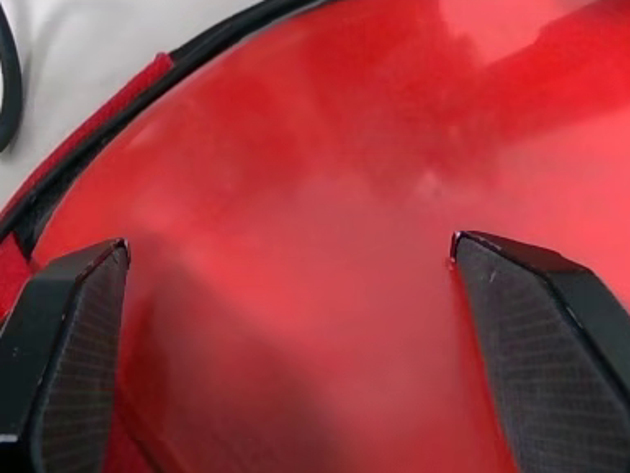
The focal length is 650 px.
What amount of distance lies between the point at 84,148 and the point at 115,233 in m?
0.02

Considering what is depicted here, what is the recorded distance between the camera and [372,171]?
11.8 centimetres

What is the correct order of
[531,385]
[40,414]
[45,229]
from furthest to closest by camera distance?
[45,229] → [531,385] → [40,414]

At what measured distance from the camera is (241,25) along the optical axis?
143 mm

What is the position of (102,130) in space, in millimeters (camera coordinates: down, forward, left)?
(-22, 127, 44)

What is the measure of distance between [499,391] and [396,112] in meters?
0.06

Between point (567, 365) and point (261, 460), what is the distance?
0.04m

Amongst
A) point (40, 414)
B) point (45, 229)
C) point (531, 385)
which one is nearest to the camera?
point (40, 414)

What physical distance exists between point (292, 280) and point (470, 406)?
0.03m

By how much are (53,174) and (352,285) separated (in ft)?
0.21

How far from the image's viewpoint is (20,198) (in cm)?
12.2

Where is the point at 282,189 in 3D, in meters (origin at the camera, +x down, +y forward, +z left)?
(-0.009, 0.117, 0.006)

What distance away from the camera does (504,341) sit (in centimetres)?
9.0

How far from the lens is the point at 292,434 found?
0.10m

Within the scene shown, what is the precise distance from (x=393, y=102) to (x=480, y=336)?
4.9cm

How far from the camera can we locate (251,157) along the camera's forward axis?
0.394ft

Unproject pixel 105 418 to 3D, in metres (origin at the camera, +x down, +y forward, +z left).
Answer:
(0.023, 0.079, 0.026)

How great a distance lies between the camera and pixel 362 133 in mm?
122

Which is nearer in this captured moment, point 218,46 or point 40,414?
point 40,414

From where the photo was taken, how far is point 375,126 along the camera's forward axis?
122mm

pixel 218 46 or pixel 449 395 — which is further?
pixel 218 46

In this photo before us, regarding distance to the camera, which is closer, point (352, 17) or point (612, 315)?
point (612, 315)

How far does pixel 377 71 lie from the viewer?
12.8 centimetres
